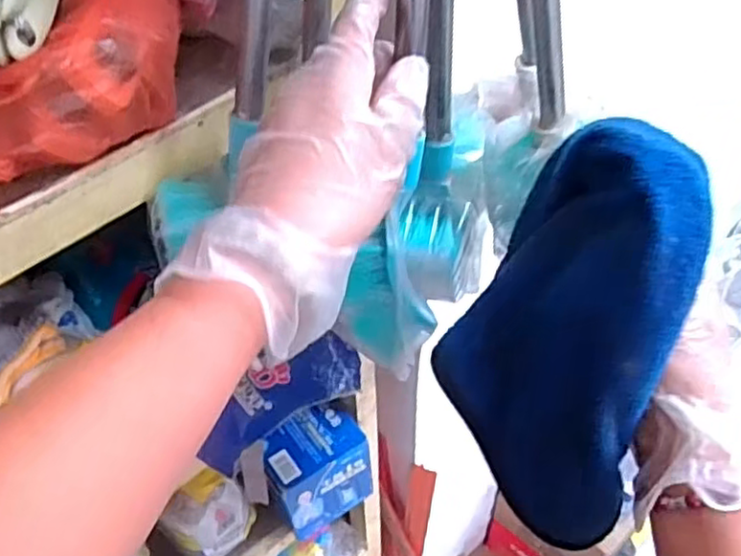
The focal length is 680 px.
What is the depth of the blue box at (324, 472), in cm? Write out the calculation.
Endpoints: (271, 501), (364, 435)
Actual size ≈ 14.0 cm
Size in the image = √((364 − 271)² + (501 − 435)²) = 114 px
Distance from the camera = focal length × actual size ÷ size in the image = 680 × 14.0 ÷ 114 = 83.5 cm
